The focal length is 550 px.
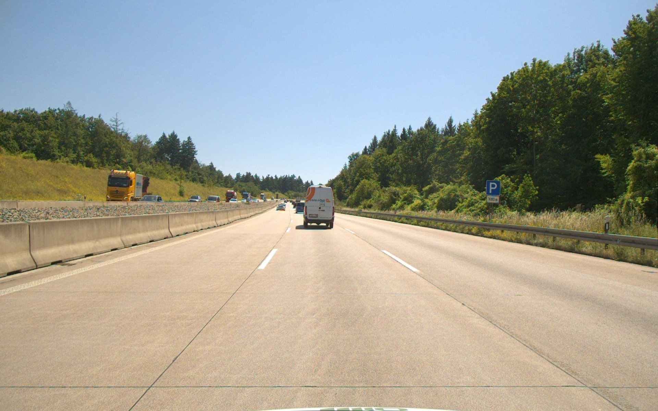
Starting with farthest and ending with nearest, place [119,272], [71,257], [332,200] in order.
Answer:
[332,200] → [71,257] → [119,272]

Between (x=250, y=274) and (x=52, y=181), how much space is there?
236 ft

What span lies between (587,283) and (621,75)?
138 ft

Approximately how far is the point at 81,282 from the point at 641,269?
1324 cm

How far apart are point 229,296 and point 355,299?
2.11 meters

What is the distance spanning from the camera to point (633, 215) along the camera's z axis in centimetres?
2356

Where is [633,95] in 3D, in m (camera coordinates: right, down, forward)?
(25.80, -8.78, 47.74)

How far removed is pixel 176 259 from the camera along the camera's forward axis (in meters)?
15.2

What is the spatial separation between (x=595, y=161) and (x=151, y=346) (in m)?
59.4

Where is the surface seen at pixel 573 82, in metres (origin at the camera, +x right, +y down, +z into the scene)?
(27.35, -13.02, 63.30)

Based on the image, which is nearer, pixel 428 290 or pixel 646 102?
pixel 428 290

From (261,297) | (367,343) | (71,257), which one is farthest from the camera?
(71,257)

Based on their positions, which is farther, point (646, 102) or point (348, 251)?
point (646, 102)

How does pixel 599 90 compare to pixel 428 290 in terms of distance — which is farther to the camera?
pixel 599 90

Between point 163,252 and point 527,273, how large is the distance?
10.7 metres

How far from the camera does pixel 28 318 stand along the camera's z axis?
23.9 feet

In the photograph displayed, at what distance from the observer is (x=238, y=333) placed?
6.63 meters

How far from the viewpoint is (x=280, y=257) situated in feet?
53.1

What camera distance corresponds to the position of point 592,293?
10119 mm

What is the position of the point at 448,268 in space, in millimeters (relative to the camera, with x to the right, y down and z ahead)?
(2875, 1583, 13942)

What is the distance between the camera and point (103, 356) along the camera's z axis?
5548 millimetres

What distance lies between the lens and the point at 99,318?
24.1ft

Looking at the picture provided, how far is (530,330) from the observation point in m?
7.00
